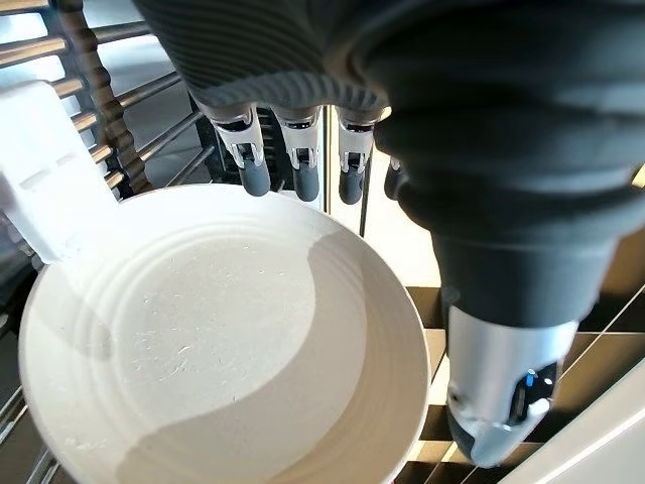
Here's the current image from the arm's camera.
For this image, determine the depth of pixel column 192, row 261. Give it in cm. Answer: Around 21.6 cm.
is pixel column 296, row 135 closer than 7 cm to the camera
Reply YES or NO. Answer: NO
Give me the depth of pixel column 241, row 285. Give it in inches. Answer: It's roughly 8.6 in from the lens.
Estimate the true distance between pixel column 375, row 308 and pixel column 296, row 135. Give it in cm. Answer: Roughly 13.0 cm.
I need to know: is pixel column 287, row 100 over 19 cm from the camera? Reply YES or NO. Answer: NO
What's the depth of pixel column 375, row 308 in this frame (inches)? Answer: Pixel column 375, row 308 sits about 9.1 in away.
